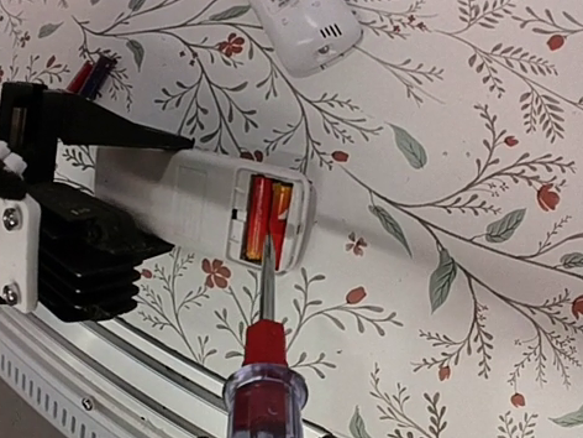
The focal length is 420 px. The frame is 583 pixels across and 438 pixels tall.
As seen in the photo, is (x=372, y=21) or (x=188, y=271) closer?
(x=372, y=21)

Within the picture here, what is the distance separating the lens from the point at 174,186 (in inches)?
8.54

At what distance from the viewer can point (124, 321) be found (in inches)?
10.08

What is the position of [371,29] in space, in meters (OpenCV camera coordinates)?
(0.043, -0.099, 0.205)

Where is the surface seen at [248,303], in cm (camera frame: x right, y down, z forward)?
(-2.3, 4.6, 22.7)

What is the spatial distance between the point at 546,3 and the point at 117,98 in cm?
26.3

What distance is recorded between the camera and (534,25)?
17.7 centimetres

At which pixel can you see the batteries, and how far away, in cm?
(266, 218), 20.5 cm

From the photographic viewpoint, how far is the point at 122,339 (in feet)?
0.85

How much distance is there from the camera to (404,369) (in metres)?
0.20

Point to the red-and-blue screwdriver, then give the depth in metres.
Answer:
[263, 426], 0.091 metres

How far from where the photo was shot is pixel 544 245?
7.05 inches

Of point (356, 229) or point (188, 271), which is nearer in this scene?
point (356, 229)

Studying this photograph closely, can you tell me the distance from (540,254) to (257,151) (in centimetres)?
15.5

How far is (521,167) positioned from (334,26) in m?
0.11

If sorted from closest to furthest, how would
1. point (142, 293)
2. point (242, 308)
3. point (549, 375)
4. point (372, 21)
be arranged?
point (549, 375), point (372, 21), point (242, 308), point (142, 293)

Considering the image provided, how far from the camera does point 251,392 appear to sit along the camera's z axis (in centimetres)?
10.1

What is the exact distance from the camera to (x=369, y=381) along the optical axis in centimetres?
20.6

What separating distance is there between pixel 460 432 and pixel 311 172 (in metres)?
0.16
